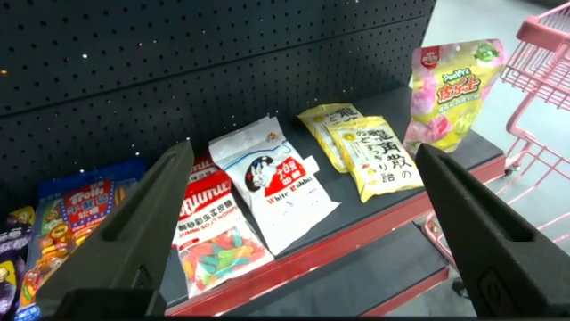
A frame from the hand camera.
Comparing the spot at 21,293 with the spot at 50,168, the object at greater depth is the spot at 50,168.
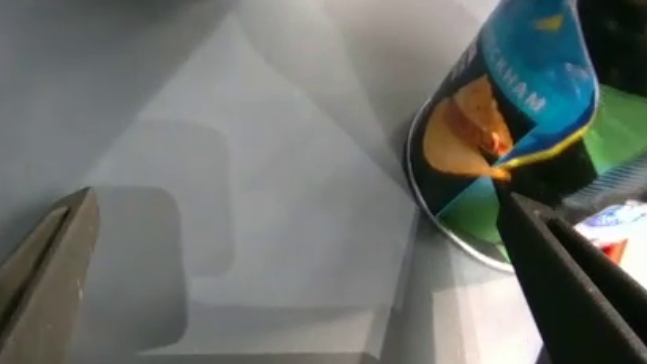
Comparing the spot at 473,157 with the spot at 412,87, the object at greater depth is the spot at 412,87.
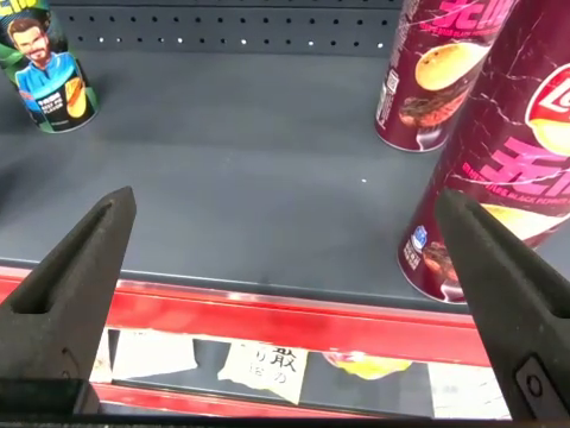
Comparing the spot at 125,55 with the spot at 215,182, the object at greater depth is the spot at 125,55.
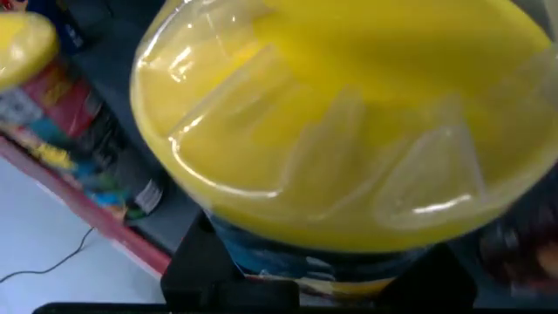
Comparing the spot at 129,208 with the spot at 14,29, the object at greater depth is the spot at 129,208.
